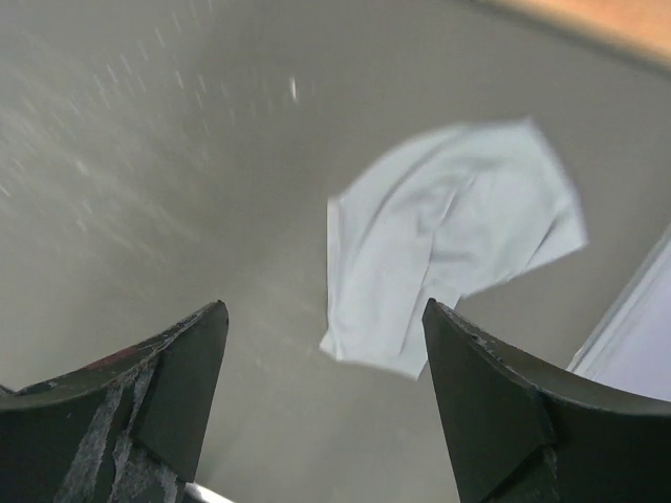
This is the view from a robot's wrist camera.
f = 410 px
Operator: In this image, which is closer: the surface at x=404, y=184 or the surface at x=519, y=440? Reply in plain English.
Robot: Closer: the surface at x=519, y=440
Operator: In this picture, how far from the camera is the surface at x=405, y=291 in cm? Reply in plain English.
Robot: The camera is 33.0 cm from the surface at x=405, y=291.
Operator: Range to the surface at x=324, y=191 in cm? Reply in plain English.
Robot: About 31.7 cm from the camera.
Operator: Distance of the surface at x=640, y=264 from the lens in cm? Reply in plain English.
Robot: 35.9 cm, roughly.
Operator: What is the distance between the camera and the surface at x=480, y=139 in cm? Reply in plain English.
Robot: About 32.3 cm from the camera.
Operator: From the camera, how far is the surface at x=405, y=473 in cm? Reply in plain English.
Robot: Looks like 36.4 cm.
